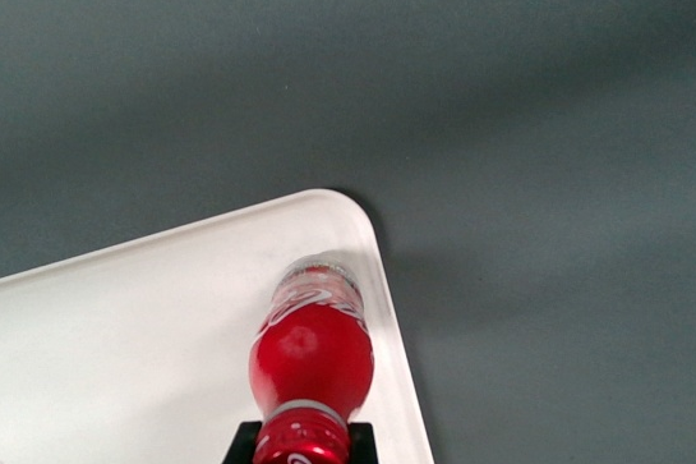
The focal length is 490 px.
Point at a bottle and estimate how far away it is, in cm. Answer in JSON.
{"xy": [312, 352], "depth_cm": 17.3}
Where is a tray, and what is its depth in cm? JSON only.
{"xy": [75, 377], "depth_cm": 33.2}
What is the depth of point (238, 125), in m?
0.295
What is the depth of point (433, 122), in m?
0.288
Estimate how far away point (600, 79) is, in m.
0.279
